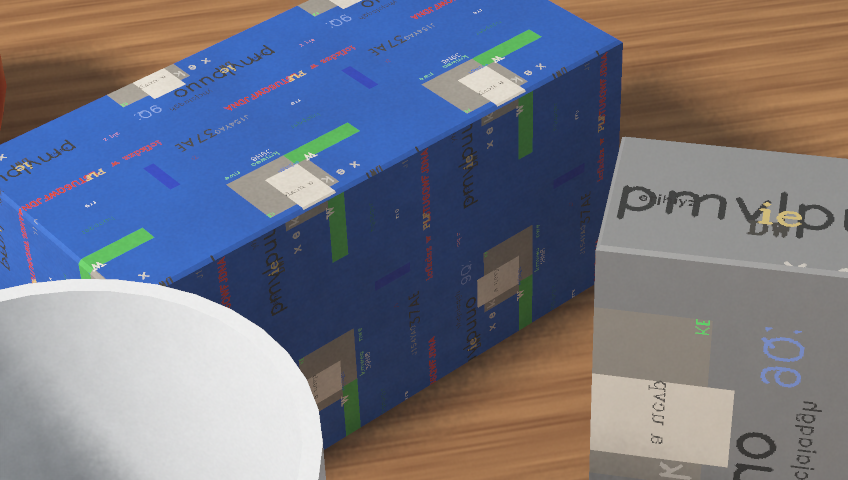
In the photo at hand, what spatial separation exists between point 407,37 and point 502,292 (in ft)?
0.211

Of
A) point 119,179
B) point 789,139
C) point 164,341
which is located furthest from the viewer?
point 789,139

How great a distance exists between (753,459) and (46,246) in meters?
0.152

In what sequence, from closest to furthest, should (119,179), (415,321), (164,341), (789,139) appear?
(164,341) → (119,179) → (415,321) → (789,139)

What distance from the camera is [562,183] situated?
0.467 metres

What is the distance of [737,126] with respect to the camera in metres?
0.548

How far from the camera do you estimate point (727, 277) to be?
38.2 centimetres

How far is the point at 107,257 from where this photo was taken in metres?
0.400

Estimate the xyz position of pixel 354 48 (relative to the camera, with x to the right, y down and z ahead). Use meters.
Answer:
(-0.016, -0.044, 0.457)

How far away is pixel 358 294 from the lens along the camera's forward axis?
435 millimetres

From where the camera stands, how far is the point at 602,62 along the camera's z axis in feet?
1.492

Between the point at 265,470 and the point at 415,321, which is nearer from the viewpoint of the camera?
the point at 265,470

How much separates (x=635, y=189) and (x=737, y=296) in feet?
0.102

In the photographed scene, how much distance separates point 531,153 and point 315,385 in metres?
0.072

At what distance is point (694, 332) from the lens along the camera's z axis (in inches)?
15.45

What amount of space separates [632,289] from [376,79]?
0.090 metres

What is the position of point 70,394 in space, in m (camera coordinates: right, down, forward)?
(-0.060, 0.026, 0.337)

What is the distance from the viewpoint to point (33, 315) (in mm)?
325

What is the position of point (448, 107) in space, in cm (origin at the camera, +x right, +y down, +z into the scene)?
(0.5, -2.9, 43.7)

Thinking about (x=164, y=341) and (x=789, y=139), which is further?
(x=789, y=139)

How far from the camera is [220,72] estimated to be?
17.74 inches

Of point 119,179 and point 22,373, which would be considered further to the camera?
point 119,179
